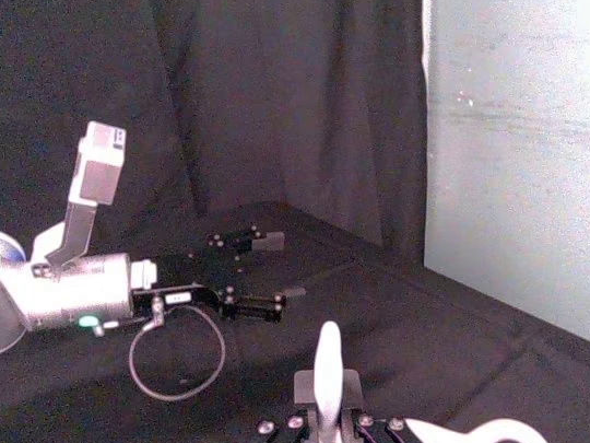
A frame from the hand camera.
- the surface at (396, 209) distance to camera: 94.9 centimeters
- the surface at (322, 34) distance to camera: 81.2 centimeters
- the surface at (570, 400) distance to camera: 37.3 centimeters
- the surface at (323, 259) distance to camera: 66.1 centimeters
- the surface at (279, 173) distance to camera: 92.5 centimeters
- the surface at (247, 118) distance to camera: 84.6 centimeters
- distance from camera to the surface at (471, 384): 40.1 centimeters
